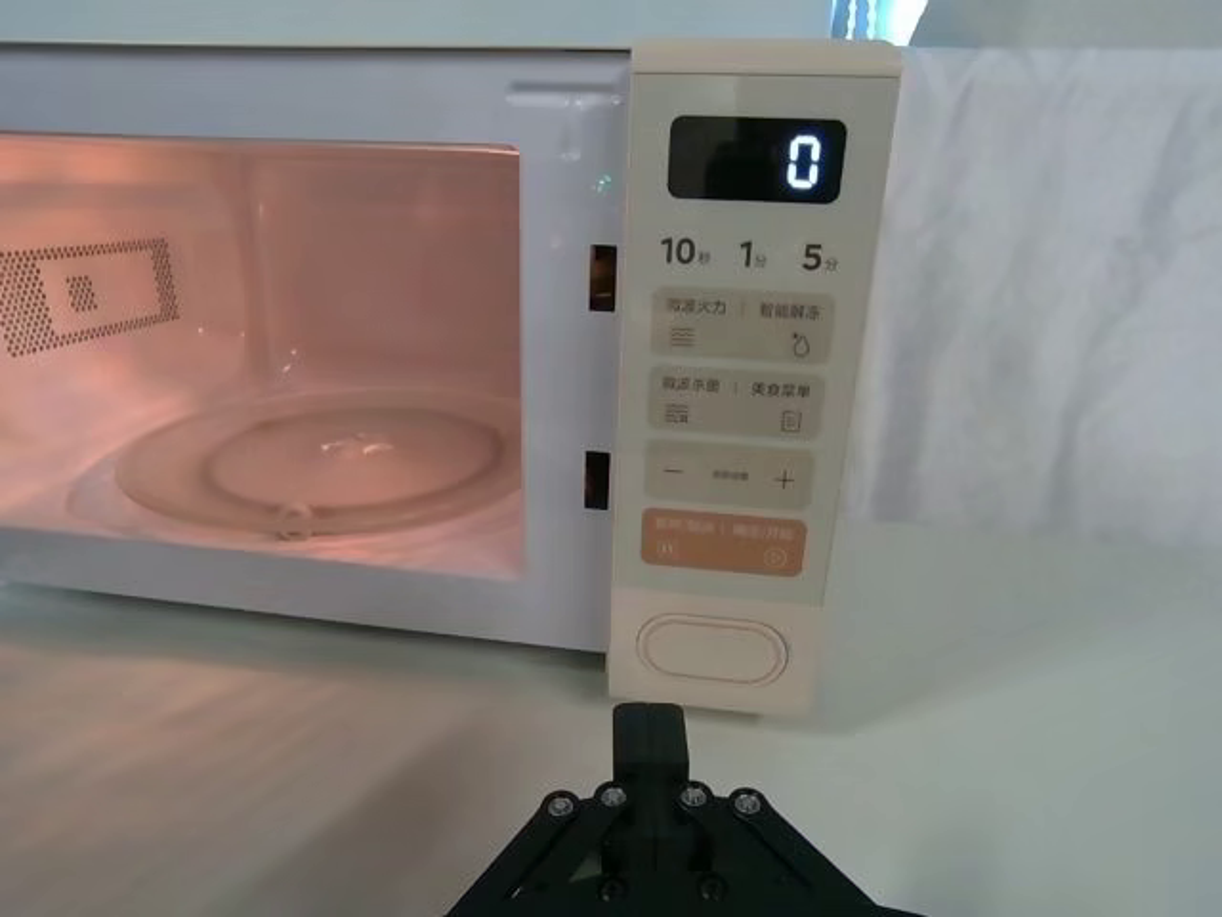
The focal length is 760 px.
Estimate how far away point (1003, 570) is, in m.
0.45
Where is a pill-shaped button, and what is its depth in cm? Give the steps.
Location: (711, 652)
Edge pixels: (636, 641), (788, 656)
Size in pixels = sqrt((788 - 636)^2 + (656 - 641)^2) = 153 px
Actual size ≈ 5.8 cm
Distance from the camera = focal length * actual size / size in pixels = 760 * 5.8 / 153 = 28.8 cm
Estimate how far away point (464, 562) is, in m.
0.34
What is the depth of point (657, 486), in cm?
26.9
